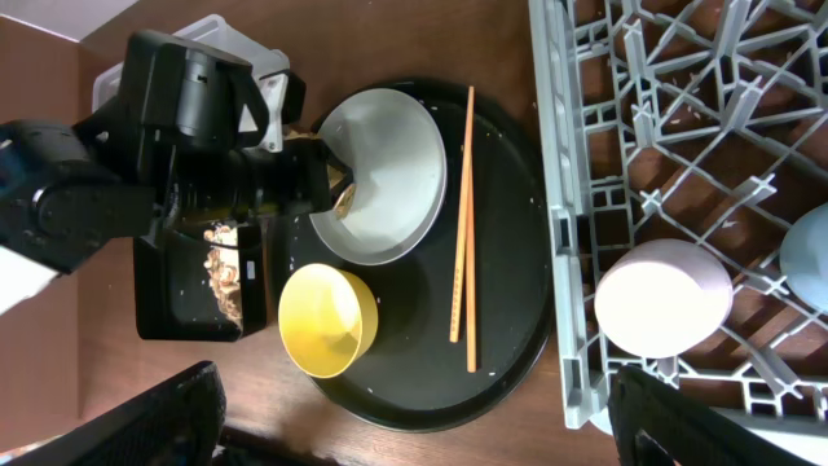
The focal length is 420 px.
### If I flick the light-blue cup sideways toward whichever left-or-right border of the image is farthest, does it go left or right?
left

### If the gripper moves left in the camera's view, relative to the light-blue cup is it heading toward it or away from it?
away from it

